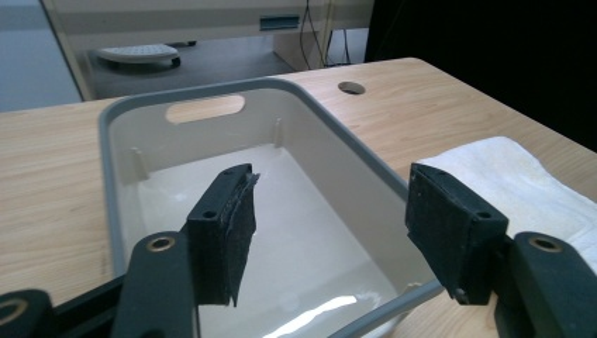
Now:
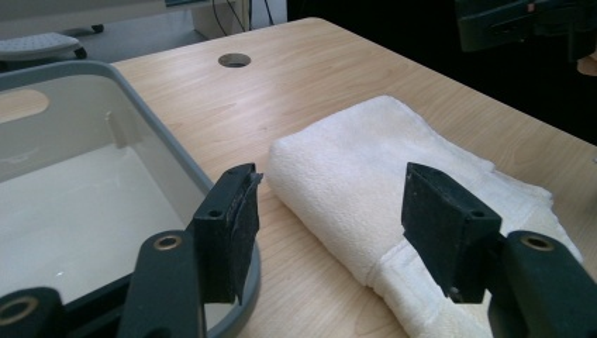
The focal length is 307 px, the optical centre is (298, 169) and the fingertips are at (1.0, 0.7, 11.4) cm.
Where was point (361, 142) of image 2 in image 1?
[490, 173]
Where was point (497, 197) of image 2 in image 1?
out of view
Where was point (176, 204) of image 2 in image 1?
[332, 201]
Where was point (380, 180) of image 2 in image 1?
[515, 205]
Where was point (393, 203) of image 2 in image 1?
[528, 224]
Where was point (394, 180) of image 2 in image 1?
[527, 207]
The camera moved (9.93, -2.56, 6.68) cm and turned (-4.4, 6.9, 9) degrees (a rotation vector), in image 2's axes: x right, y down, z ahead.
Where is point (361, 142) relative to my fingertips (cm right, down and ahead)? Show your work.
Match in image 1: (490, 173)
Lens distortion: small
Without the rotation = (490, 173) rotated by (4.4, -6.9, -9) degrees = (440, 124)
Disparity in x = 440 - 361 = 79 px
Pixels from centre = 440 - 298 = 142 px
Depth = (focal length * move right - pixels from centre * move ahead) / disparity = (307 * 9.93 - 142 * 6.68) / 79 = (3048.51 - 948.56) / 79 = 2099.95 / 79 = 26.6 cm
Right of the camera = (x - centre x) * depth / focal length = (361 - 298) * 26.6 / 307 = 5.5 cm
Down from the camera = (y - centre y) * depth / focal length = (142 - 169) * 26.6 / 307 = -2.3 cm
Offset = (right, down, depth) - fingertips = (5.5, -2.3, 26.6) - (1.0, 0.7, 11.4) = (4.5, -3.0, 15.2) cm
Between the fingers? no
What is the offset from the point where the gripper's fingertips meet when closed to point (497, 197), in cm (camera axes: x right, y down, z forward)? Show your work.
Match in image 1: out of view, so can't triangulate
Depth by eye ≈ 24.1 cm
Right of the camera ≈ 15.8 cm
Down from the camera ≈ 2.3 cm
Offset = (right, down, depth) - fingertips = (15.8, 2.3, 24.1) - (1.0, 0.7, 11.4) = (14.8, 1.6, 12.7) cm
Between the fingers? no
